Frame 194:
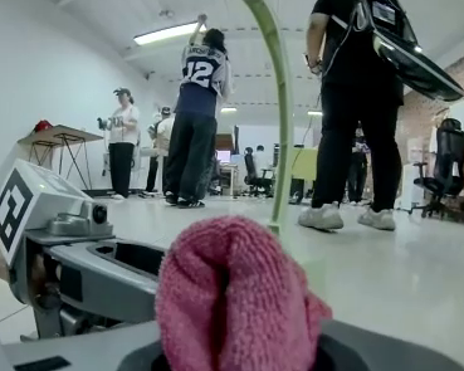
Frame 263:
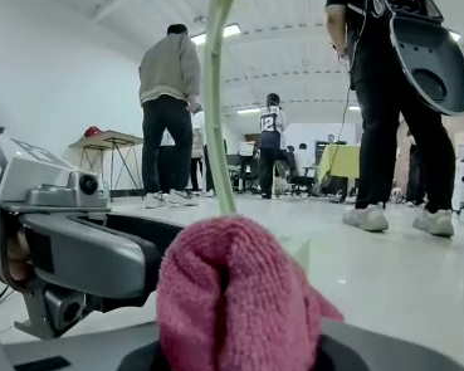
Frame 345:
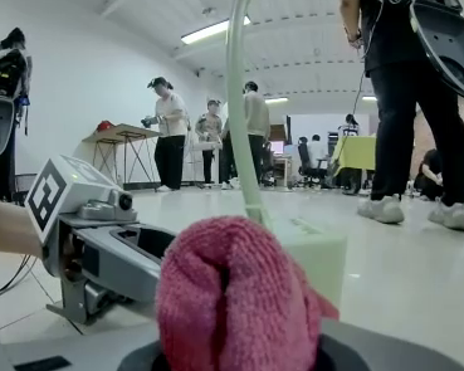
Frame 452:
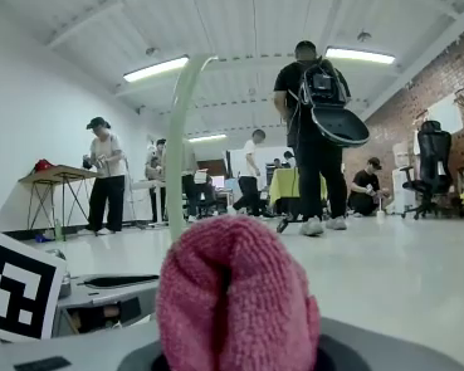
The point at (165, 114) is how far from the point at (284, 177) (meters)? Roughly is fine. 4.2 metres
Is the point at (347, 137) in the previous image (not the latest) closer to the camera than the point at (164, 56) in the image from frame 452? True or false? True
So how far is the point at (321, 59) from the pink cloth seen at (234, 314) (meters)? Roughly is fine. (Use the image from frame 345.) 5.1 metres
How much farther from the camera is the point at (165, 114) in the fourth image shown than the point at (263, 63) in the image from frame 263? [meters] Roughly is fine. 1.2 metres
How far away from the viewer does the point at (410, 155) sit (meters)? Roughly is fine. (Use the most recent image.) 2.7 metres
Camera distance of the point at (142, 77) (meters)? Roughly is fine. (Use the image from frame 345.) 3.2 metres
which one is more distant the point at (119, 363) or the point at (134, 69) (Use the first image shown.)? The point at (134, 69)
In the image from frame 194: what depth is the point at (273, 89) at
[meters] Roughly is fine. 5.0 metres
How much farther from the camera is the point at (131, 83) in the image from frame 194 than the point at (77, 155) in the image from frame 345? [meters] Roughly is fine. 1.6 metres
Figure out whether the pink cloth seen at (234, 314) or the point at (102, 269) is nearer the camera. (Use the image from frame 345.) The pink cloth seen at (234, 314)
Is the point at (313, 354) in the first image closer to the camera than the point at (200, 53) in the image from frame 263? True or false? True
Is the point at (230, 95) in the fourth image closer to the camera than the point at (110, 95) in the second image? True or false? False
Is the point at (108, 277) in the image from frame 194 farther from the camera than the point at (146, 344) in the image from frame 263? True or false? True
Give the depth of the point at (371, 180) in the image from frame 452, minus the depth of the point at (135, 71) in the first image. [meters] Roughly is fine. -1.1 metres
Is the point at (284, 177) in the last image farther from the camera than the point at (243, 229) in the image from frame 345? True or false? True
